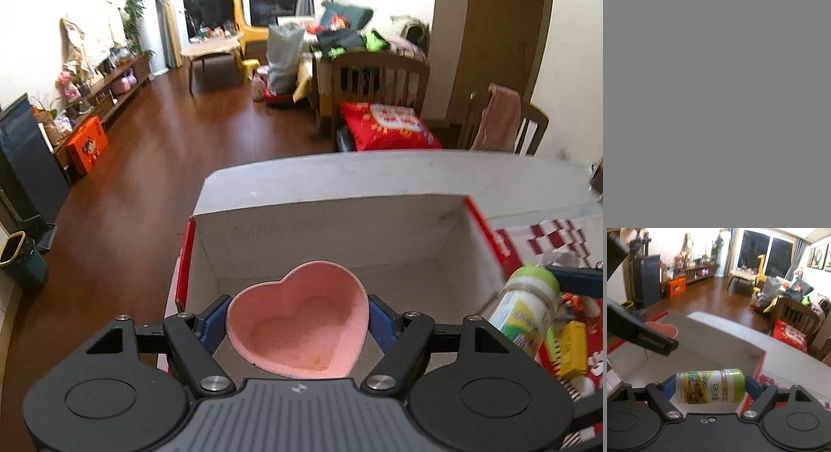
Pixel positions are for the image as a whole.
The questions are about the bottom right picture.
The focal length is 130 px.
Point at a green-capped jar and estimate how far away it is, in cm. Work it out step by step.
Position in the image: (710, 387)
Opposite edges: (709, 370), (710, 404)
Size in pixels = √((710 - 709)² + (404 - 370)²) = 34 px
Actual size ≈ 3.3 cm
Depth = focal length × actual size / size in pixels = 130 × 3.3 / 34 = 12.6 cm
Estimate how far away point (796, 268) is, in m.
3.104
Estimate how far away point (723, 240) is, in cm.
324.3
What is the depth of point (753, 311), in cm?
237.8
